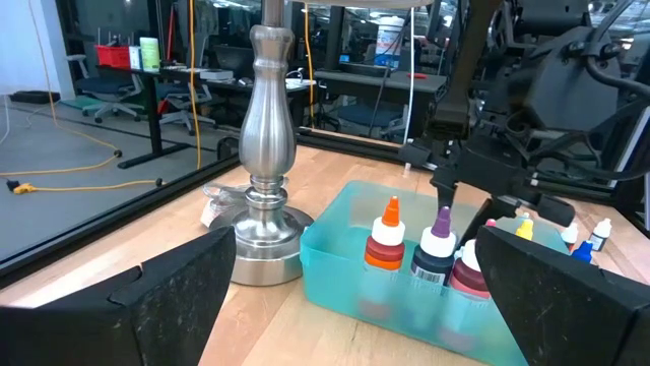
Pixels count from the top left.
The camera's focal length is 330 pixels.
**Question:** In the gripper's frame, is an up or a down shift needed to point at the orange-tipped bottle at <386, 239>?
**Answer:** Down

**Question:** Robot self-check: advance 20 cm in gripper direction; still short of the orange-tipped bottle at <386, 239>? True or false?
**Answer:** False

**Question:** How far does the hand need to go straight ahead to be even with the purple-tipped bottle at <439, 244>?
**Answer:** 5.9 in

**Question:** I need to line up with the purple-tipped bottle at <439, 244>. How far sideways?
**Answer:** Right: 3.3 in

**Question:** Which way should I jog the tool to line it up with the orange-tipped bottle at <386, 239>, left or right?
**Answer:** Right

